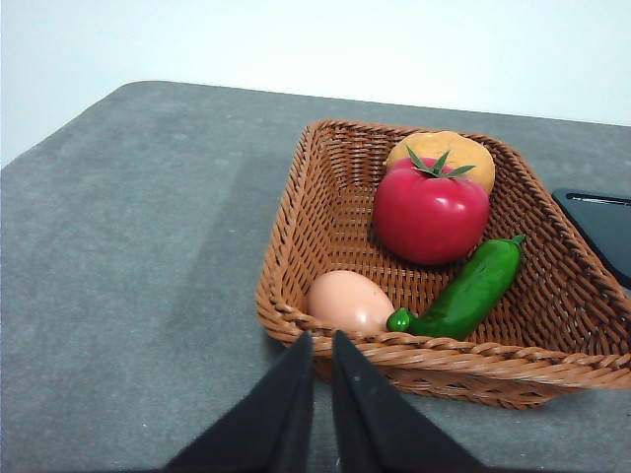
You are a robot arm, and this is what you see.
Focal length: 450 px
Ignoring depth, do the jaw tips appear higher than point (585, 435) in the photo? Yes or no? yes
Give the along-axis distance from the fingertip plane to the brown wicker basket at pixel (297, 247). 147 millimeters
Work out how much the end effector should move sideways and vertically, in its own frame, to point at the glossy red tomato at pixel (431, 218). right by 71 millimeters, then down by 22 millimeters
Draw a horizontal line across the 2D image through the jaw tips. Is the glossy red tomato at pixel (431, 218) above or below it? above
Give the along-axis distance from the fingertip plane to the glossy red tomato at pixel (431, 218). 180 millimeters
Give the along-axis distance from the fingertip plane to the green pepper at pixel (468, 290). 142 millimeters
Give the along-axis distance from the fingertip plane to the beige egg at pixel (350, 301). 107 millimeters
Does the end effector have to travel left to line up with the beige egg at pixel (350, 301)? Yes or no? no
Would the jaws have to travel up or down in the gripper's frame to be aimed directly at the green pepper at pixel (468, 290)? down
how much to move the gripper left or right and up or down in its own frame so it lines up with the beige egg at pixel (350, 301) right by 14 millimeters, then down by 45 millimeters
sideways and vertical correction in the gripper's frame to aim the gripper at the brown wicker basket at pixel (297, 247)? left by 17 millimeters, then down by 30 millimeters
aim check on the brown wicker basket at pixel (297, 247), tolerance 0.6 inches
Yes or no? no
